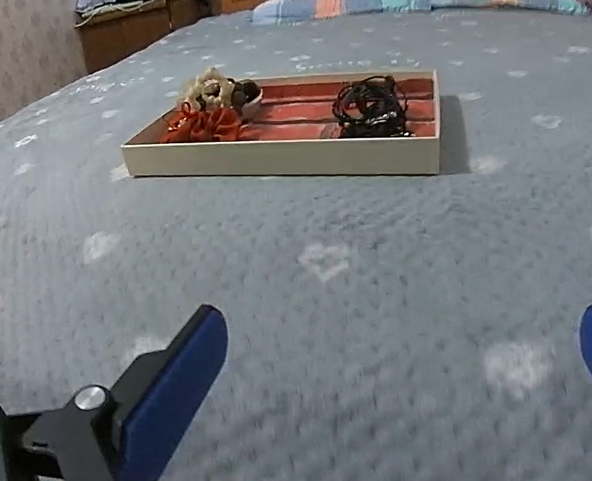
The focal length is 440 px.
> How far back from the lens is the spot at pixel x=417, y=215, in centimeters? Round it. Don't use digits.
thirty-two centimetres
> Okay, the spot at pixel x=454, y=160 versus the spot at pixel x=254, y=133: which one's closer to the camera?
the spot at pixel x=454, y=160
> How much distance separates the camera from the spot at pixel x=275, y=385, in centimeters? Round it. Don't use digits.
twenty-one centimetres
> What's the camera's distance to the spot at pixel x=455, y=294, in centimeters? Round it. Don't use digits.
twenty-four centimetres
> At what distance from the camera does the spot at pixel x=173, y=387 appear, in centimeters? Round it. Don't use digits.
nine centimetres
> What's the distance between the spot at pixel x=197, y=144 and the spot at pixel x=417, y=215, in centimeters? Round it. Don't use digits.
twenty-two centimetres
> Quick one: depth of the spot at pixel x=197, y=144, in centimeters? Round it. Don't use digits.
forty-one centimetres
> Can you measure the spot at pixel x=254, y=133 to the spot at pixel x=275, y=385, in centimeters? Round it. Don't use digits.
thirty-five centimetres
